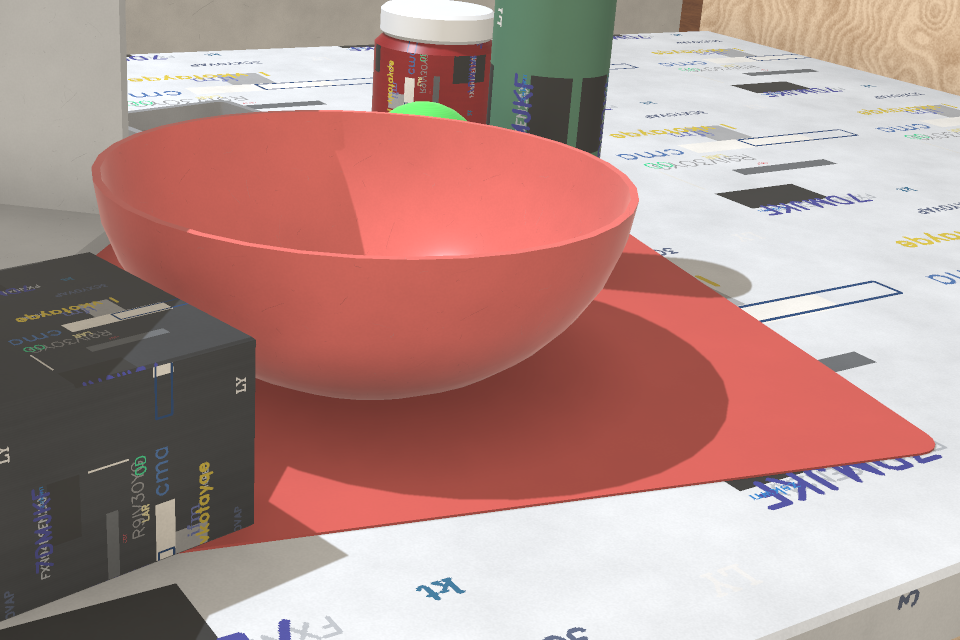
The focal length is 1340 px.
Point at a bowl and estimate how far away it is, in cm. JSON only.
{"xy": [373, 211], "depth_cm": 58.1}
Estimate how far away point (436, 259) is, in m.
0.404
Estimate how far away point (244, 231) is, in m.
0.557
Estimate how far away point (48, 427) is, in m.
0.331
